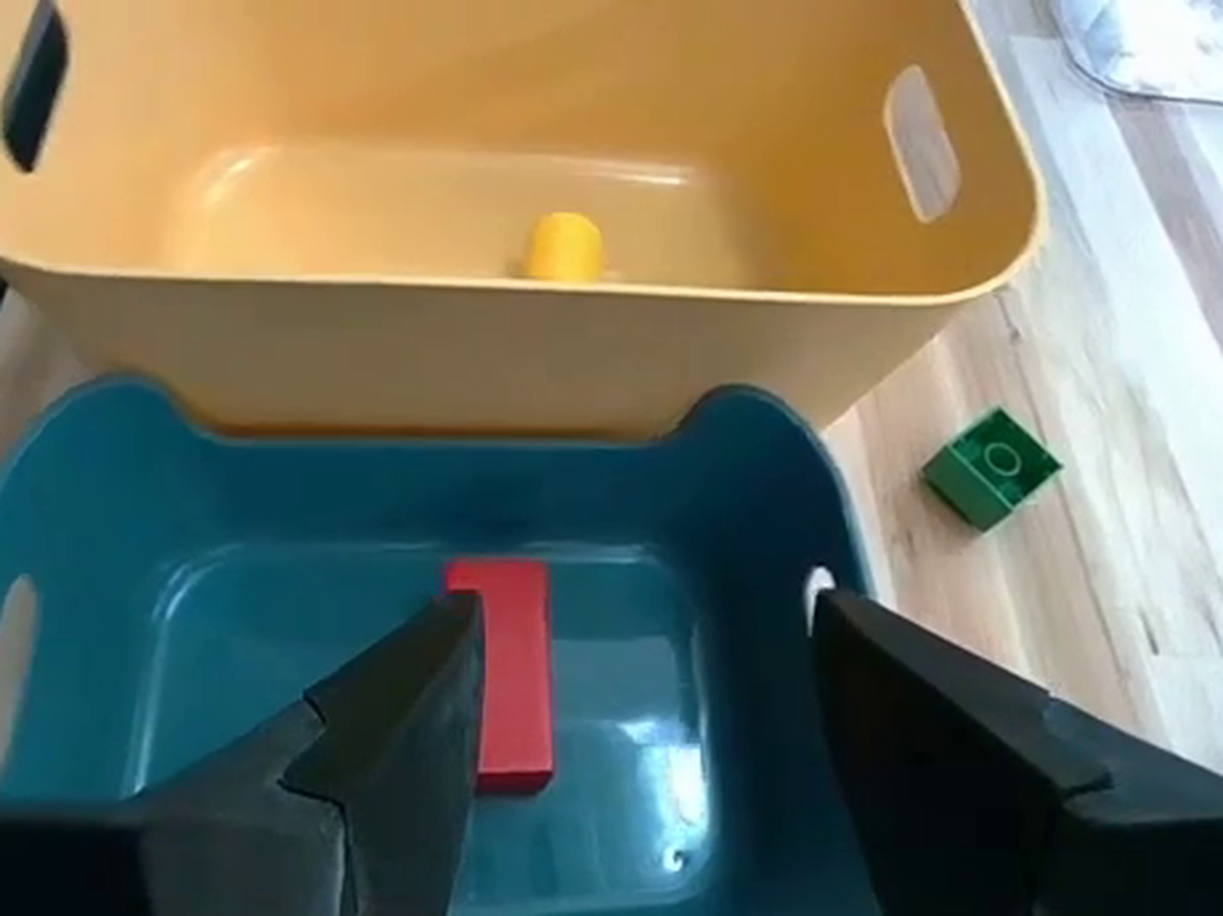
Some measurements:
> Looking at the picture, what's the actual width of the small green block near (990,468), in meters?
About 0.04 meters across.
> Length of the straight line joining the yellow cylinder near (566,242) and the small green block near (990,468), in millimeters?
They're about 171 millimeters apart.
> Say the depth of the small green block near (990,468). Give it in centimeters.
About 30 centimeters.
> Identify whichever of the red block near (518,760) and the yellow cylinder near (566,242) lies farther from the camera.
The yellow cylinder, by depth.
